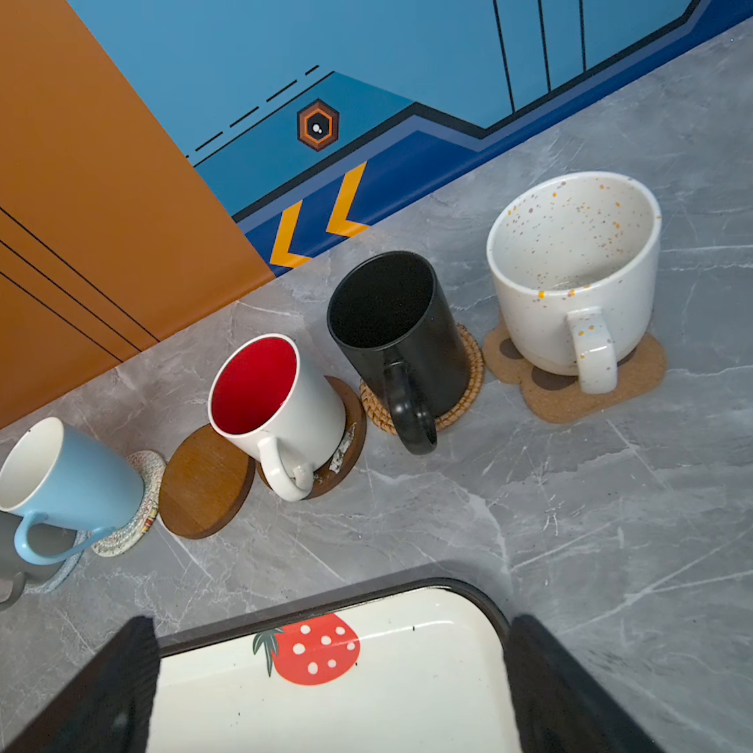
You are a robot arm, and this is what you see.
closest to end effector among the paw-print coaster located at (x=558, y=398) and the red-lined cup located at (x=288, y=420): the red-lined cup
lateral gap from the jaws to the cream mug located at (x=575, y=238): right by 16.7 cm
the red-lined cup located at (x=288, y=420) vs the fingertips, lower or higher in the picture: higher
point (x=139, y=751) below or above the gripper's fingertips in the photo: below
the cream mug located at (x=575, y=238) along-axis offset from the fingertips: 25.2 cm
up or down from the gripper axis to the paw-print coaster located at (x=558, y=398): down
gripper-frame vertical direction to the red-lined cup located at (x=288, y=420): down
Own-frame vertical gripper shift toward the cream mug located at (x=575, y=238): up
